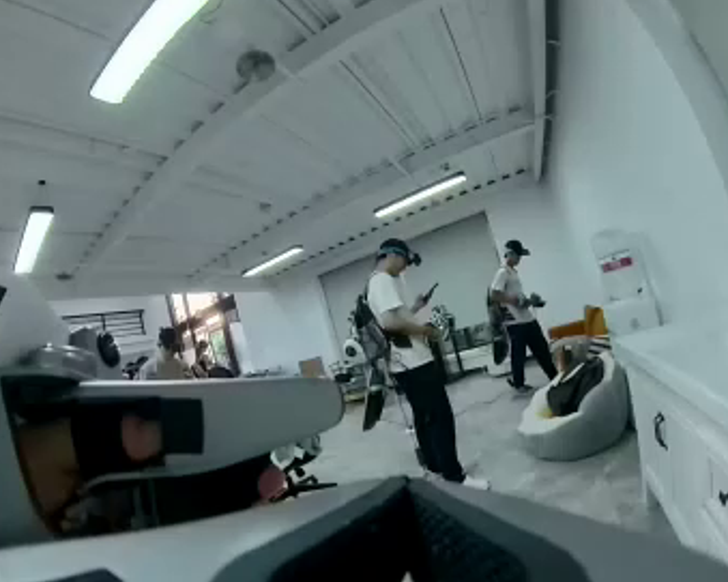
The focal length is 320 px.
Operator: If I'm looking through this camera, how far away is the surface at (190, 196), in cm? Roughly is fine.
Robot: It's roughly 321 cm from the lens.
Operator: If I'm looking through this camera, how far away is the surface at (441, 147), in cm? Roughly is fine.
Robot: It's roughly 340 cm from the lens.
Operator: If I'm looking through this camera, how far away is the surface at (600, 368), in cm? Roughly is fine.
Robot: It's roughly 167 cm from the lens.
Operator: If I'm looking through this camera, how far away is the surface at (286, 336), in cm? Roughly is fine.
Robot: It's roughly 509 cm from the lens.
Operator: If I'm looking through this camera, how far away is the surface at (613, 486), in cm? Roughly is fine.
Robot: It's roughly 117 cm from the lens.
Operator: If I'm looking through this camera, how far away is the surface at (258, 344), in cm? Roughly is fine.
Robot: It's roughly 517 cm from the lens.
